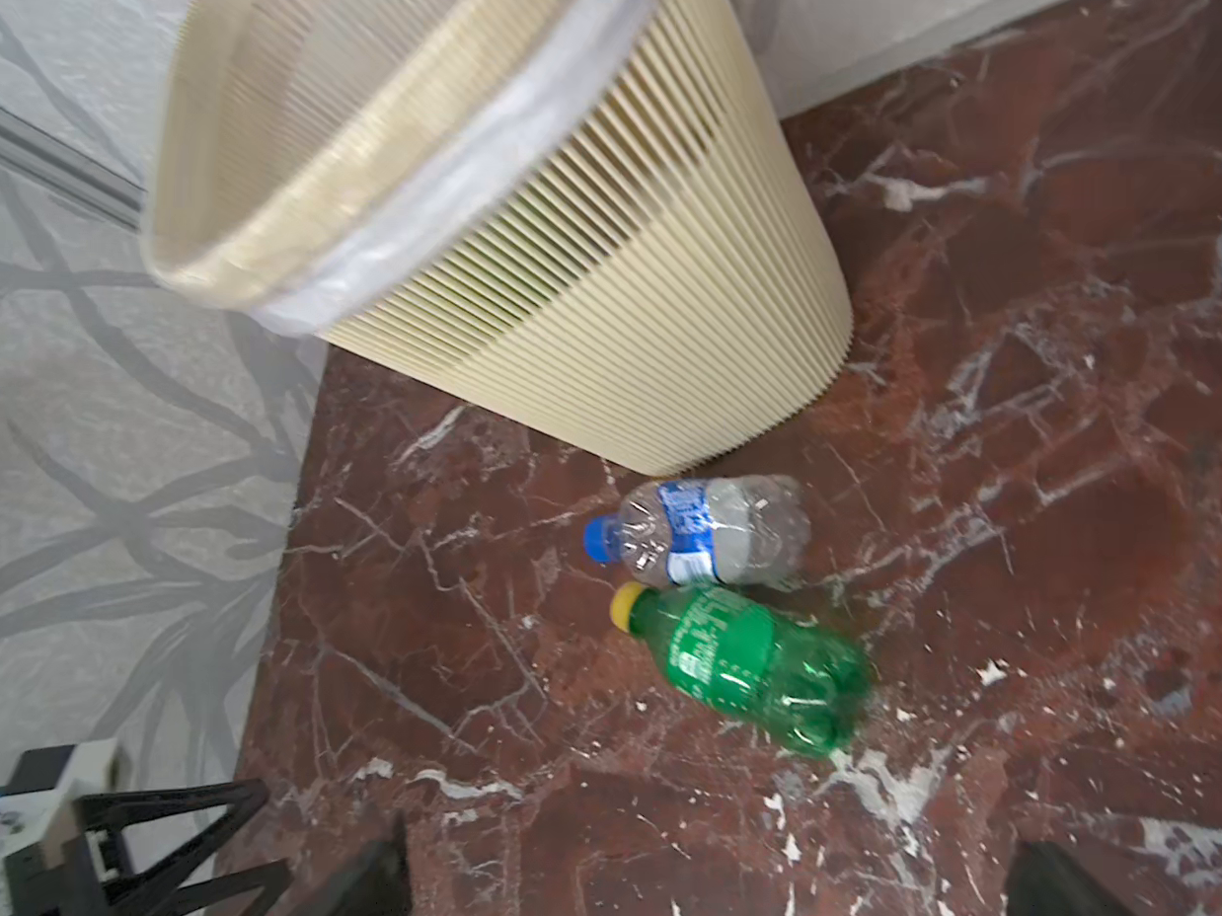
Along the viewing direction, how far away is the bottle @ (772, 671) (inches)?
13.5
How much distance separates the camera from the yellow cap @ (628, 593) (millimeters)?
417
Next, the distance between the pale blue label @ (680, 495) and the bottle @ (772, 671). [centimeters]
11.8
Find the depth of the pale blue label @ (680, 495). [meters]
0.409
